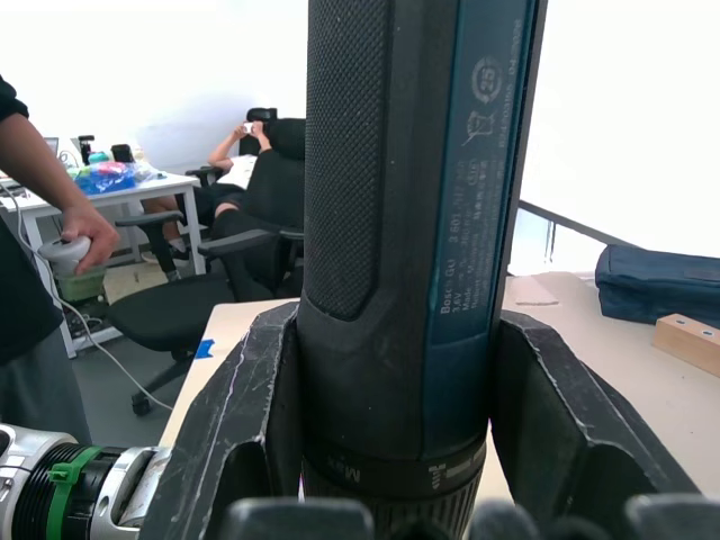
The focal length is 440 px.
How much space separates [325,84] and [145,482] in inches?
10.06

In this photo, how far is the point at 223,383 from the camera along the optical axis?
65 mm

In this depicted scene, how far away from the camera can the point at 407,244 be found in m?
0.062

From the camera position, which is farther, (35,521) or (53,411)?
(53,411)

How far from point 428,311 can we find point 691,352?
0.533m

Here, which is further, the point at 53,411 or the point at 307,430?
the point at 53,411

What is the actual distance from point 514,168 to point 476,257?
0.047ft

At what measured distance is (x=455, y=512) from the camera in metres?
0.082

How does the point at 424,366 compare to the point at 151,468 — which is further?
the point at 151,468

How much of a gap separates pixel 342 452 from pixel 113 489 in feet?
0.712

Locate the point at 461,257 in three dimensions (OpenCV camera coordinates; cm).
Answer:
(1.5, -0.2, 6.4)

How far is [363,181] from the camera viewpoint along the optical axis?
0.203 ft

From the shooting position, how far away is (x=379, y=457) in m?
0.074

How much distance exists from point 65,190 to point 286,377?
808 mm

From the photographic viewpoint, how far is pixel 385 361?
68 mm

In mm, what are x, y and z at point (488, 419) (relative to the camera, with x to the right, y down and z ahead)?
(24, 29, 84)

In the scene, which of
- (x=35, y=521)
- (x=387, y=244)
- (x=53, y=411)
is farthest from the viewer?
(x=53, y=411)

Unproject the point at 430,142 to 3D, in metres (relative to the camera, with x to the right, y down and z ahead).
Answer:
(0.009, -0.017, 0.058)

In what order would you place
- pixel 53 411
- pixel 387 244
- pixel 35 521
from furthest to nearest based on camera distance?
pixel 53 411, pixel 35 521, pixel 387 244

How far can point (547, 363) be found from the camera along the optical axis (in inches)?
2.61

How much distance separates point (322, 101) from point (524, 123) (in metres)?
0.030

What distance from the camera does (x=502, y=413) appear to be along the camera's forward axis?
8.0 centimetres

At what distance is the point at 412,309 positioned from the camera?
0.211 ft
